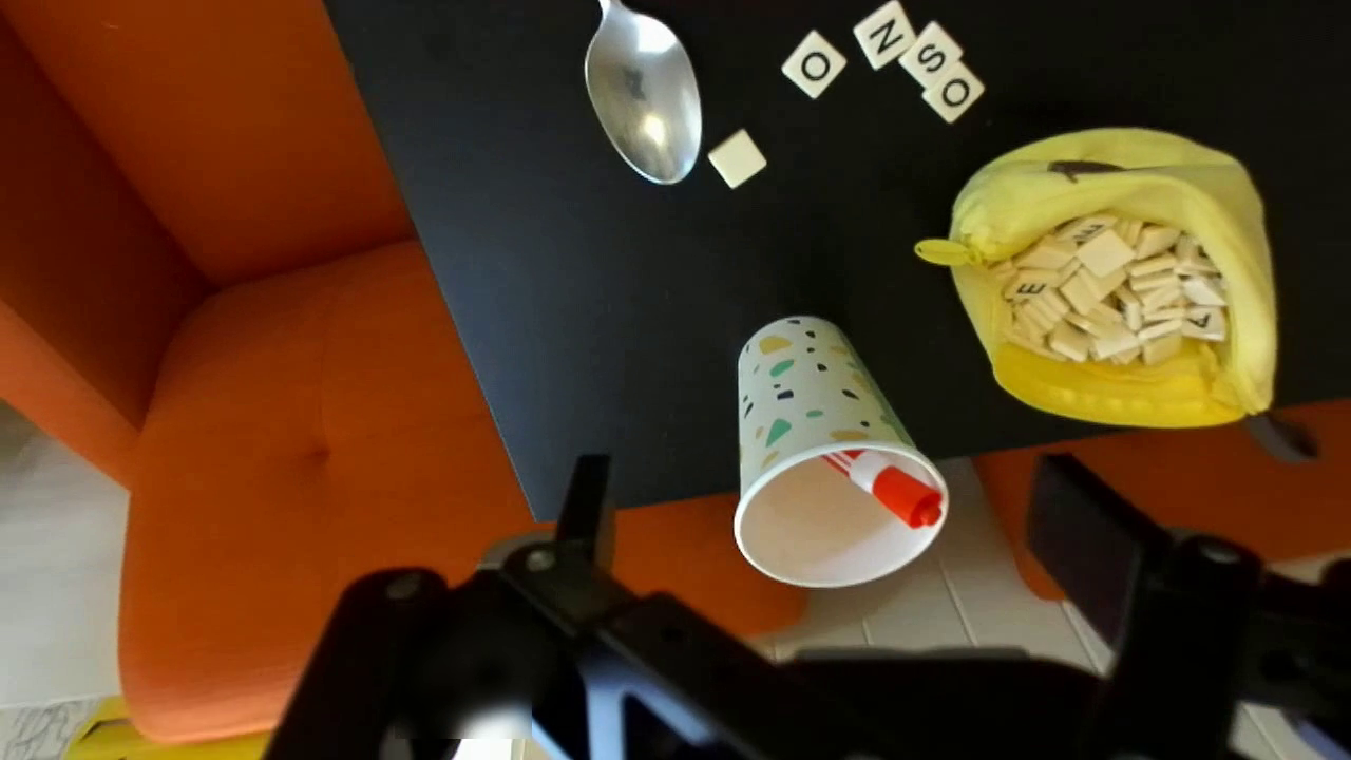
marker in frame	Yes.
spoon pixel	(645, 101)
